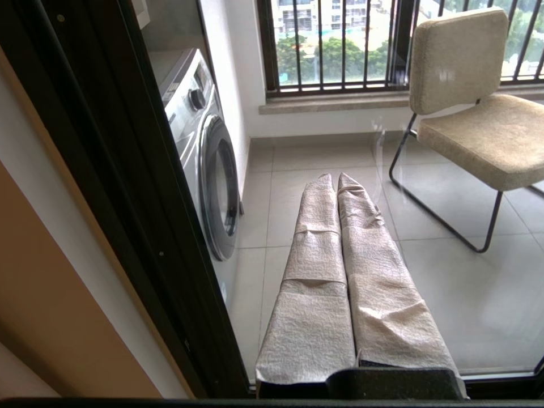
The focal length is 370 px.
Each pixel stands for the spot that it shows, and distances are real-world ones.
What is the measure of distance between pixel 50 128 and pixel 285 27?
5.724 feet

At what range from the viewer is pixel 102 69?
0.48 metres

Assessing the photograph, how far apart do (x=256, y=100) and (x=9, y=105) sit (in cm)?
176.4

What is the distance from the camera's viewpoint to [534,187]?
5.687 feet

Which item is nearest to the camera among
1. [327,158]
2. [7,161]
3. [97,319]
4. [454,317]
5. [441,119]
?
[7,161]

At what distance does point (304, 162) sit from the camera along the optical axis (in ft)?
6.85

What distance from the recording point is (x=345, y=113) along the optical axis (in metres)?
2.11

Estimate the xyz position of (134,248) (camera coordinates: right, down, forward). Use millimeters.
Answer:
(-221, 73, 617)

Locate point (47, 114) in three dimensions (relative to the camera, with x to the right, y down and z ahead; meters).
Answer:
(-0.265, -0.106, 0.464)

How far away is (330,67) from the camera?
209.4cm

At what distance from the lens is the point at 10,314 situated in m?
0.63

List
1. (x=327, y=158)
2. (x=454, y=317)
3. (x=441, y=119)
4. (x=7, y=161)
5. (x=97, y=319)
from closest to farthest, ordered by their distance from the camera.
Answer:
1. (x=7, y=161)
2. (x=97, y=319)
3. (x=454, y=317)
4. (x=441, y=119)
5. (x=327, y=158)

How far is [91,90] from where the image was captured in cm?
49.2

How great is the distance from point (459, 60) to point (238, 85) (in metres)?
1.11

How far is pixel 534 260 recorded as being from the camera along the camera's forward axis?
1.44 meters

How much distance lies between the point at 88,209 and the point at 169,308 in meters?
0.29

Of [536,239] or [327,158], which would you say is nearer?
[536,239]

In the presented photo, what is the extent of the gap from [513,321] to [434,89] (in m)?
1.00

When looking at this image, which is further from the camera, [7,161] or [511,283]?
[511,283]

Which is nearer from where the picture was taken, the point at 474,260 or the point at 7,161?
the point at 7,161

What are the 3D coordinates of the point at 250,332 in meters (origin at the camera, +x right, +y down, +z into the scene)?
(-0.074, 0.470, 1.348)

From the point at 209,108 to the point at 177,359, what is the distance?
74.6 cm

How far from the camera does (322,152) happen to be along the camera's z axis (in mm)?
2148
